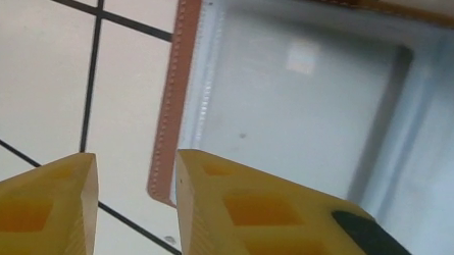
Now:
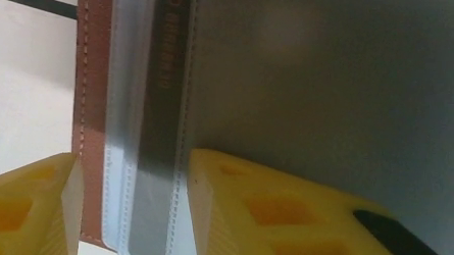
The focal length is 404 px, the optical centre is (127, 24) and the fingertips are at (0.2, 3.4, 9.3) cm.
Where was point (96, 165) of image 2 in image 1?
[172, 142]
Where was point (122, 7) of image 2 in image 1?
[203, 36]
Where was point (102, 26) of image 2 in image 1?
[188, 46]
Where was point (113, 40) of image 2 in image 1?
[194, 56]
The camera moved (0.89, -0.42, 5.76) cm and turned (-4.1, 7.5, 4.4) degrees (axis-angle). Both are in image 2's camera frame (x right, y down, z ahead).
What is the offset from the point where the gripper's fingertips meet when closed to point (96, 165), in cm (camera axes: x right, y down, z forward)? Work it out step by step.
Same point in image 1: (172, 142)
Lens distortion: small
Without the rotation = (172, 142) rotated by (4.1, -7.5, -4.4) degrees = (126, 109)
Shift in y = 109 − 165 = -56 px
Pixels from centre = 109 − 24 = 85 px
Depth = (focal length × move down − pixels from centre × move ahead) / shift = (404 × (-0.42) − 85 × 5.76) / (-56) = (-169.68 − 489.6) / (-56) = -659.28 / (-56) = 11.8 cm
Right of the camera = (x − centre x) × depth / focal length = (96 − 127) × 11.8 / 404 = -0.9 cm
Down from the camera = (y − centre y) × depth / focal length = (165 − 24) × 11.8 / 404 = 4.1 cm
From the fingertips = (right, down, depth) − fingertips = (-0.9, 4.1, 11.8) − (0.2, 3.4, 9.3) = (-1.1, 0.7, 2.5) cm
Between the fingers? no
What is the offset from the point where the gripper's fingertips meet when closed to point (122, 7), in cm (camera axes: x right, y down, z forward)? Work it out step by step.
Same point in image 1: (203, 36)
Lens distortion: small
Without the rotation = (203, 36) rotated by (4.1, -7.5, -4.4) degrees = (149, 3)
Shift in x = 149 − 122 = 27 px
Pixels from centre = 149 − 127 = 22 px
Depth = (focal length × move right − pixels from centre × move ahead) / shift = (404 × 0.89 − 22 × 5.76) / 27 = (359.56 − 126.72) / 27 = 232.84 / 27 = 8.6 cm
Right of the camera = (x − centre x) × depth / focal length = (122 − 127) × 8.6 / 404 = -0.1 cm
Down from the camera = (y − centre y) × depth / focal length = (7 − 24) × 8.6 / 404 = -0.4 cm
From the fingertips = (right, down, depth) − fingertips = (-0.1, -0.4, 8.6) − (0.2, 3.4, 9.3) = (-0.3, -3.8, -0.7) cm
Between the fingers? no
